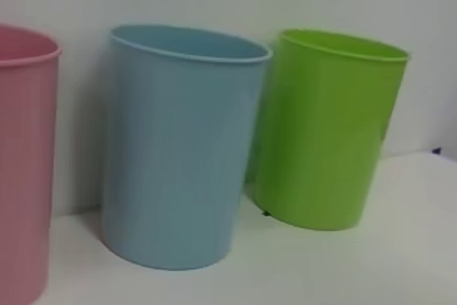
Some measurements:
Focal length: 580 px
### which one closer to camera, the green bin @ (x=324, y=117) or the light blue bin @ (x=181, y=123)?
the light blue bin

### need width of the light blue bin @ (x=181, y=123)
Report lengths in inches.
5.6 in

